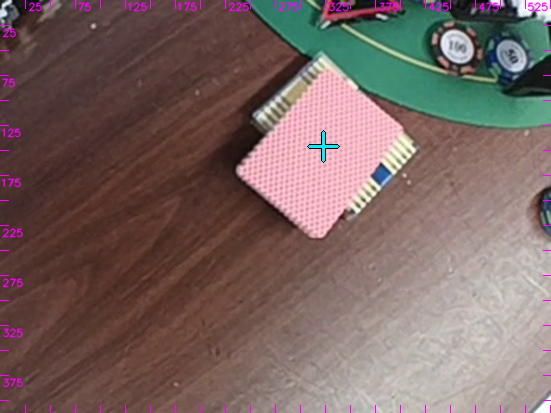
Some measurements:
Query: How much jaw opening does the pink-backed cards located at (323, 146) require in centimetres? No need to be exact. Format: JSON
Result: {"result_cm": 9}
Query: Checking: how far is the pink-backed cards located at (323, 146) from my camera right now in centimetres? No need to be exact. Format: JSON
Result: {"result_cm": 34}
